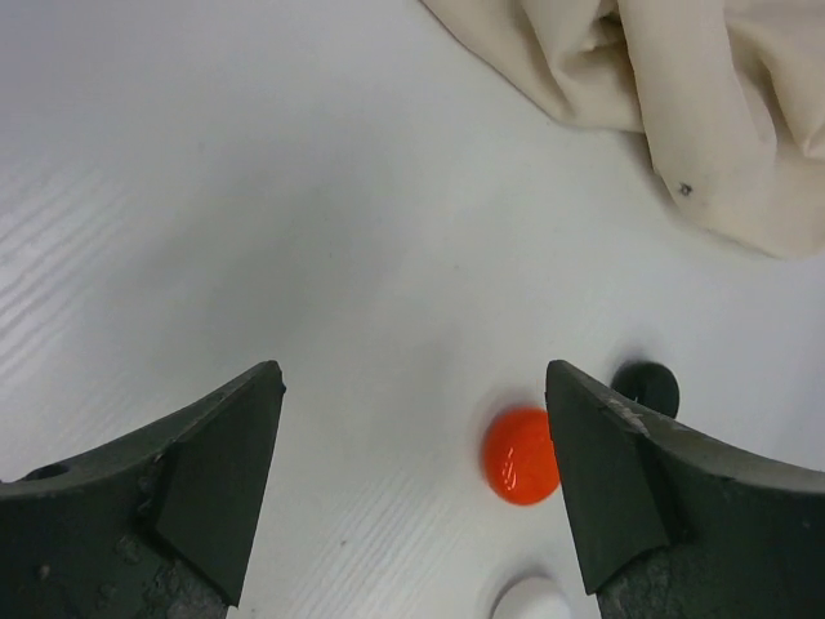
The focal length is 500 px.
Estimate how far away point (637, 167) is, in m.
0.296
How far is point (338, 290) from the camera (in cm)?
20.8
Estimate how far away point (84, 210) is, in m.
0.162
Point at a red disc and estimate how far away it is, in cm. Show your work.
Pixel: (520, 454)
Edge pixels: (510, 411), (527, 505)
Size in the image = sqrt((527 - 510)**2 + (505 - 411)**2) = 96 px
True size ~ 4.7 cm
Depth = focal length * true size / size in the image = 500 * 4.7 / 96 = 24.5 cm
